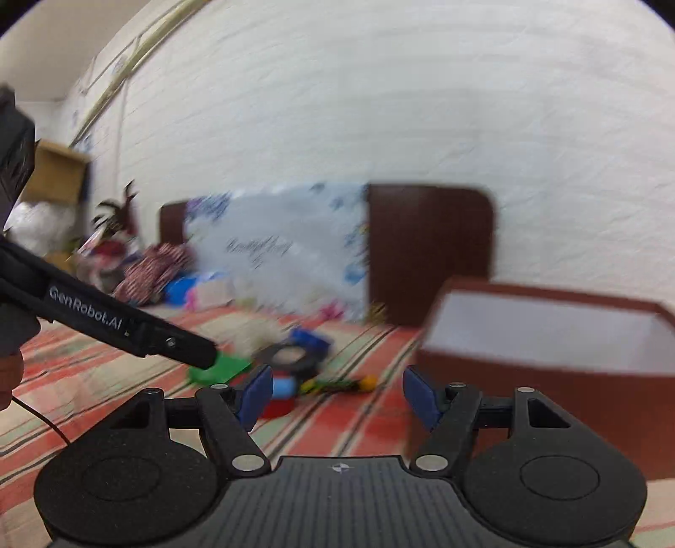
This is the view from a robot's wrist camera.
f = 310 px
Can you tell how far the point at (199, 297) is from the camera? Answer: The point at (199, 297) sits about 56.6 centimetres away.
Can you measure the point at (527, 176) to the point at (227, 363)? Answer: The distance is about 46.6 centimetres.
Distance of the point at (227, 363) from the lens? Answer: Around 32.8 centimetres.
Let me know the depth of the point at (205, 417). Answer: Approximately 7.1 centimetres.
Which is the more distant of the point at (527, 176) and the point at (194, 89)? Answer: The point at (194, 89) is further.
